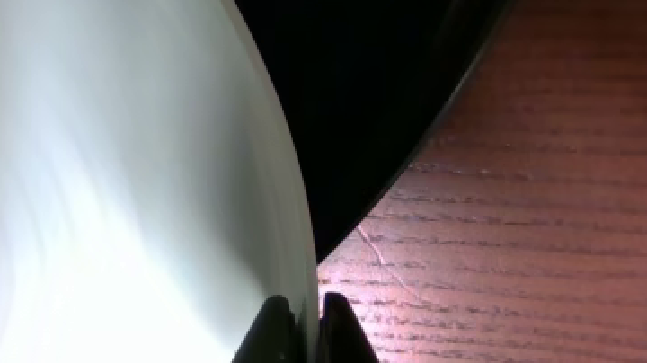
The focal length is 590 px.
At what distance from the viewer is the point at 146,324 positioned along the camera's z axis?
4.34 inches

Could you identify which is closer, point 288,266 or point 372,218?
point 288,266

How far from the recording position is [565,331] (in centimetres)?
13.0

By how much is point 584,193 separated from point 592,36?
0.03 m

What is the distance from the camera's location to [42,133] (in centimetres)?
10.5

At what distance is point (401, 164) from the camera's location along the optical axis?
0.385 feet

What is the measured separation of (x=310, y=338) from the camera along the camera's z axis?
0.09 m

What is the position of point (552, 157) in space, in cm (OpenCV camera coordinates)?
(4.5, -0.5, 11.7)

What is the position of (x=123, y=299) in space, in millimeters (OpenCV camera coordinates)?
(-38, 22, 110)

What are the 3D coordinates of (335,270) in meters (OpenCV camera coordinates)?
(0.002, 0.019, 0.129)

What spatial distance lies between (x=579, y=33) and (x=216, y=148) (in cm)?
7.0

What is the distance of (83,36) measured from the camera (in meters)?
0.10

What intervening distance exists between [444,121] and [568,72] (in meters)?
0.03

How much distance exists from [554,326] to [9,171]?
0.379 ft

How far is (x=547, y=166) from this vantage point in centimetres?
11.7

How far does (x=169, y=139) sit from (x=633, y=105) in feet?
0.28

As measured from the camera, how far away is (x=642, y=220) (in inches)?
4.72

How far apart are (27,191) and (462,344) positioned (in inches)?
3.77

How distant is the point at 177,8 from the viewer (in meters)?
0.10

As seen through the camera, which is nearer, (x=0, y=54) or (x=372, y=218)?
(x=0, y=54)
